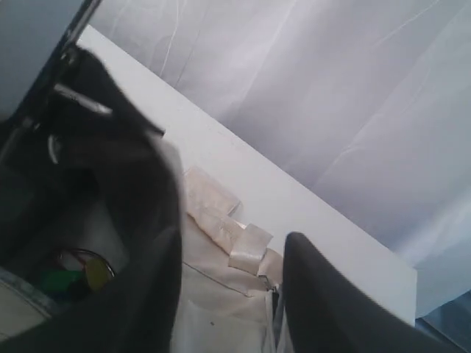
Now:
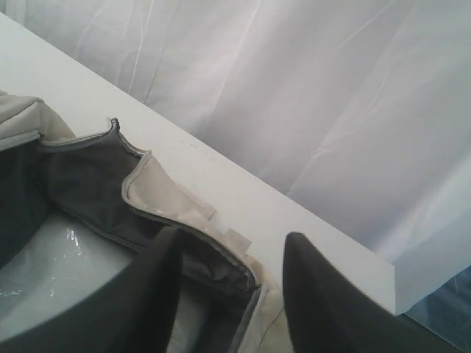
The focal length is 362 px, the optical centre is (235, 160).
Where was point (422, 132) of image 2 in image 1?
[459, 137]
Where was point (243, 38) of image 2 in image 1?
[279, 28]
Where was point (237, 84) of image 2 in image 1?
[269, 74]
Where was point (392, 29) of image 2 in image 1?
[438, 27]
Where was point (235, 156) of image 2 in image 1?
[261, 147]
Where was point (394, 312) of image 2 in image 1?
[413, 316]
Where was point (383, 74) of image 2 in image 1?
[423, 74]
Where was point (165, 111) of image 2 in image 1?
[195, 97]
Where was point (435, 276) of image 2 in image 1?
[457, 284]
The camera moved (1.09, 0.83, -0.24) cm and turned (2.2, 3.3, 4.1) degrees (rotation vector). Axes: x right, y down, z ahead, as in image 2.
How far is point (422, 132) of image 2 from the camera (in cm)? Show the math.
Same point in image 1: (459, 137)
Lens distortion: small
Corrected for the turn = (459, 137) rotated by (-2.2, -3.3, -4.1) degrees = (429, 137)
Parallax in x = 429 - 422 = 7 px, too small to triangulate
Depth ≈ 67.4 cm
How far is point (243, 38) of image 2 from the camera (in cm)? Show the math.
Same point in image 1: (279, 28)
Lens distortion: small
Corrected for the turn = (279, 28) rotated by (-2.2, -3.3, -4.1) degrees = (249, 42)
Parallax in x = 249 - 243 = 6 px, too small to triangulate
Depth ≈ 70.6 cm
